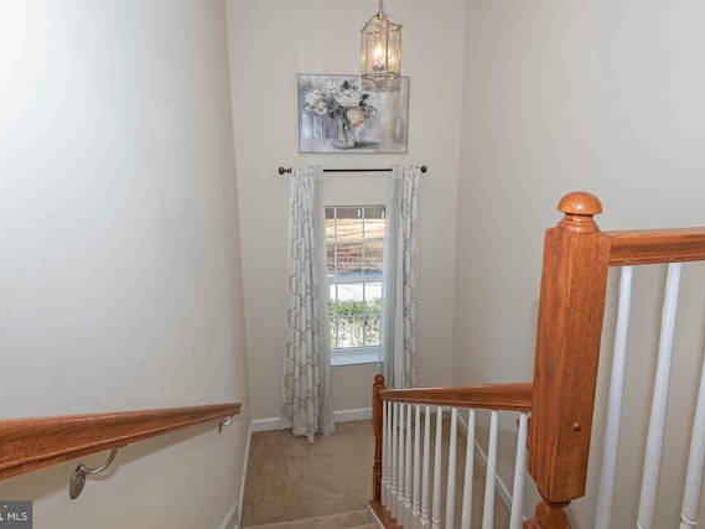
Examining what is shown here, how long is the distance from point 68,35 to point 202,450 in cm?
181

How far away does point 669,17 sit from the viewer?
1840 mm

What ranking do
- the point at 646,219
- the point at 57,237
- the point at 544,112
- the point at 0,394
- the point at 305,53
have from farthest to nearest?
the point at 305,53 → the point at 544,112 → the point at 646,219 → the point at 57,237 → the point at 0,394

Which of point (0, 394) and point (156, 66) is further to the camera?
point (156, 66)

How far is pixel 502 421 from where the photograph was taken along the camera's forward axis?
326 cm

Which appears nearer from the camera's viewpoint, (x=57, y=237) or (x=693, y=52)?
(x=57, y=237)

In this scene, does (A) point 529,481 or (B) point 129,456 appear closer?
(B) point 129,456

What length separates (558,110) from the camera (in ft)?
8.56

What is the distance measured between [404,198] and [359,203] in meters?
0.40

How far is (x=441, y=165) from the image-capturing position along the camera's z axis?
13.4 ft

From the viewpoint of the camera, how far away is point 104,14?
1199mm

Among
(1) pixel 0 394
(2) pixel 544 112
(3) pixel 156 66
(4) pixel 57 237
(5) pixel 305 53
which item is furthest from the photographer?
(5) pixel 305 53

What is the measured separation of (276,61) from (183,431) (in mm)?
2941

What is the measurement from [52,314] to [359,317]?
358cm

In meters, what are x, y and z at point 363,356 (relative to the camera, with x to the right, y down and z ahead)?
(0.11, 0.90, 4.46)

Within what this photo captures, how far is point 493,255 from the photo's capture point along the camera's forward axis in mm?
3508

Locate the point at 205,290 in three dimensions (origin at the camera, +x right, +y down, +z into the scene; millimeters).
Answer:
(-765, 135, 2336)

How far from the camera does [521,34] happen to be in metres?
2.99

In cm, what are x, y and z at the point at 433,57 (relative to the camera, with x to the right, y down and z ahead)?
(68, -175, 385)

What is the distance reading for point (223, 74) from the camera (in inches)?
126

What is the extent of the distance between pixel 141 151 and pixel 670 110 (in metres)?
2.00

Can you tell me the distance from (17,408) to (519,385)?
109cm

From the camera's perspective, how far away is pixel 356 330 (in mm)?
4451
